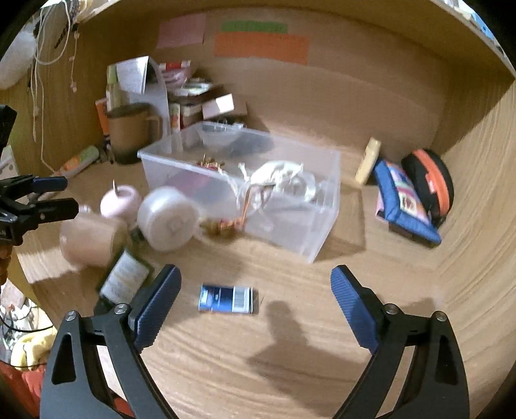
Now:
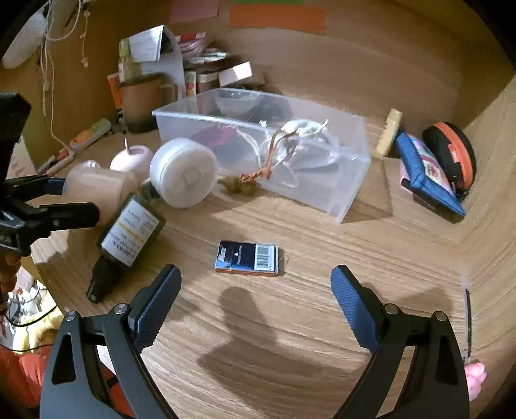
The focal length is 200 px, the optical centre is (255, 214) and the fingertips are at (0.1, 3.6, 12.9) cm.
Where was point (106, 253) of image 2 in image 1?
[105, 298]
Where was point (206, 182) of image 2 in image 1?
[188, 229]
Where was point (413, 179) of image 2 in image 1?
[387, 213]
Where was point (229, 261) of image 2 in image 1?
[211, 303]
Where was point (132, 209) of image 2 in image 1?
[125, 263]
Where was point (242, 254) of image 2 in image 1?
[222, 295]
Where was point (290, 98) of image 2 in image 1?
[269, 135]
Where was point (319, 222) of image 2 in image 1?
[291, 263]
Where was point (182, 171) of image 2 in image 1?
[168, 221]
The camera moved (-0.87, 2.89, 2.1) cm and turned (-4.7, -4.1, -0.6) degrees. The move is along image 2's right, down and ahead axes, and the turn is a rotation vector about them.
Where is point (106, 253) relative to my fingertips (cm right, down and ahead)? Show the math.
In image 1: (105, 298)
Lens distortion: too large to triangulate
Estimated depth ≈ 11.1 cm
Right of the camera ≈ -10.5 cm
Down from the camera ≈ 2.8 cm
Offset = (right, down, depth) - fingertips = (-10.5, 2.8, 11.1) - (0.1, 3.6, 12.9) = (-10.6, -0.8, -1.8) cm
Between the fingers? no
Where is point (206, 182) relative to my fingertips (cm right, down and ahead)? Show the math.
In image 1: (188, 229)
Lens distortion: small
With the camera's turn undone = (188, 229) rotated by (4.7, 4.1, 0.6) degrees = (204, 212)
Parallax in y = 212 - 182 = 30 px
Pixels from centre = 212 - 214 = -2 px
Depth = (focal length × move down - pixels from centre × move ahead) / parallax = (200 × 2.89 - (-2) × 2.1) / 30 = (578 - (-4.2)) / 30 = 582.2 / 30 = 19.4 cm
Right of the camera = (x - centre x) × depth / focal length = (206 - 255) × 19.4 / 200 = -4.8 cm
Down from the camera = (y - centre y) × depth / focal length = (182 - 214) × 19.4 / 200 = -3.1 cm
Offset = (right, down, depth) - fingertips = (-4.8, -3.1, 19.4) - (0.1, 3.6, 12.9) = (-4.9, -6.7, 6.5) cm
Between the fingers? no
